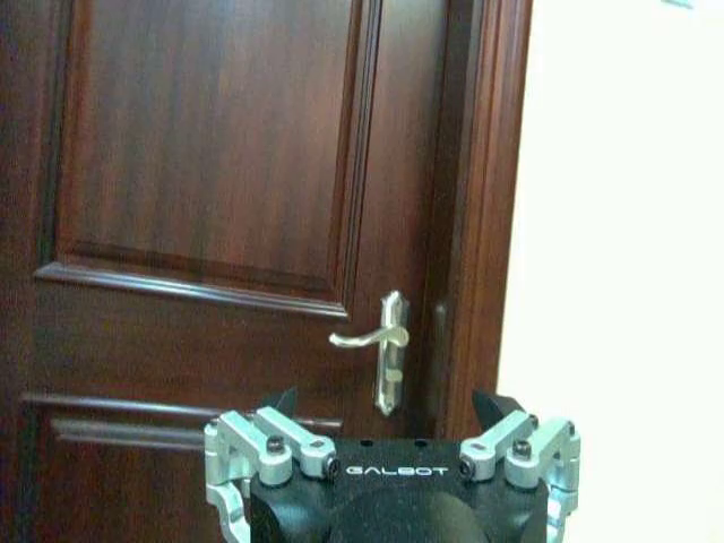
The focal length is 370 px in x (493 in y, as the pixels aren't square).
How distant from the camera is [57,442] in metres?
0.498

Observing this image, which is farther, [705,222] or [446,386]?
[705,222]

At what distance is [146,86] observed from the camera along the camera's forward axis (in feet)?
1.686

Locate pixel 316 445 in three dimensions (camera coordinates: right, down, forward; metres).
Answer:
(-0.018, 0.044, 0.126)

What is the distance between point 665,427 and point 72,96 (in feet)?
3.044

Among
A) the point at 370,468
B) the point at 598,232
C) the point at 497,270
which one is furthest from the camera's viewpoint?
the point at 598,232

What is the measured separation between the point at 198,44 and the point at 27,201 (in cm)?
27.7

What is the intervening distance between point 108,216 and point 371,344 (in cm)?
39.8

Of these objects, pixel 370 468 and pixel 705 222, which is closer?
pixel 370 468

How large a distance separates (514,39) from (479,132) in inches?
4.10

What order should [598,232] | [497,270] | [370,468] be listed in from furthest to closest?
[598,232], [497,270], [370,468]

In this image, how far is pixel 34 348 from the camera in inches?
19.33

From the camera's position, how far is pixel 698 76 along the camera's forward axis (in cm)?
55.9

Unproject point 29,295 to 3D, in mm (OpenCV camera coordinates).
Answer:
(-454, 22, 489)

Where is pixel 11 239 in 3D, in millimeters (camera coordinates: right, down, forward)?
(-473, -34, 483)

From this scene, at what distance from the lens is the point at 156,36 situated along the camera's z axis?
51.6cm

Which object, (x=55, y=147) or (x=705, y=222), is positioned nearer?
(x=55, y=147)

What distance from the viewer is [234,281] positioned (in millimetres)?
539

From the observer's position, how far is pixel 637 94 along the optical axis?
1.778 feet

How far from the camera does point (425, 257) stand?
0.582 metres

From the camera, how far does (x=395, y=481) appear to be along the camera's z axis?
0.117m

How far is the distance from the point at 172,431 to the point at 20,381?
7.79 inches

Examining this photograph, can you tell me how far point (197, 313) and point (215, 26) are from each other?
31.3 centimetres
